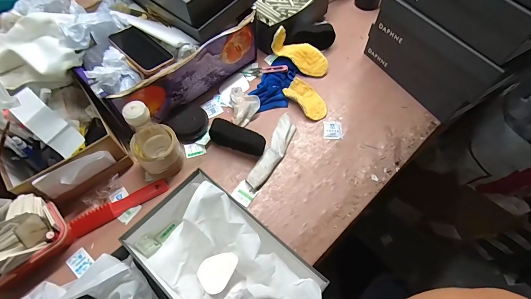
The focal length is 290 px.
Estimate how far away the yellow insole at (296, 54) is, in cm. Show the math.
Edges: (273, 37), (326, 72)
Real size parallel to the image plane ≈ 16.9 cm
Size in pixels = √((326 - 273)² + (72 - 37)²) = 64 px
Depth = focal length × real size / size in pixels = 290 × 16.9 / 64 = 76.6 cm
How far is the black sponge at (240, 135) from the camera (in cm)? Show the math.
Edges: (209, 127), (265, 148)
Real size parallel to the image plane ≈ 13.1 cm
Size in pixels = √((265 - 209)² + (148 - 127)²) = 60 px
Depth = focal length × real size / size in pixels = 290 × 13.1 / 60 = 63.3 cm
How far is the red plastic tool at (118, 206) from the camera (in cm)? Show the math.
Edges: (71, 231), (166, 180)
Real size parallel to the image plane ≈ 21.9 cm
Size in pixels = √((166 - 71)² + (231 - 180)²) = 108 px
Depth = focal length × real size / size in pixels = 290 × 21.9 / 108 = 58.8 cm
